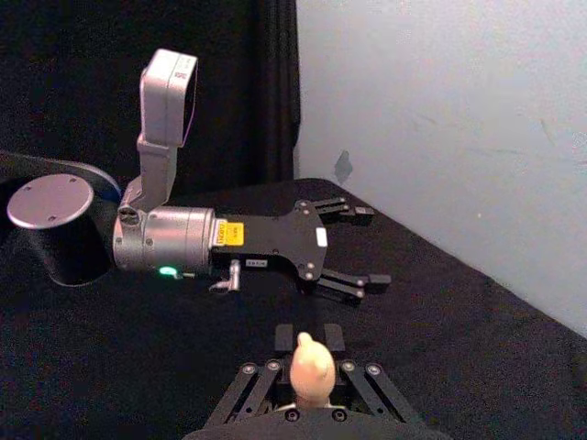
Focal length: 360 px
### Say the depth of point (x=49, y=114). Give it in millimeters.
717 millimeters

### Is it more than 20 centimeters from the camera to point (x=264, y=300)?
yes

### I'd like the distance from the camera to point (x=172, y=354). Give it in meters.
0.357 meters

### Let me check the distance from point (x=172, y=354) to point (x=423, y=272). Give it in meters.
0.334 meters

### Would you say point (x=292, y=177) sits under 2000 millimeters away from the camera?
yes

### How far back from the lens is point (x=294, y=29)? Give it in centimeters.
82.3 centimeters

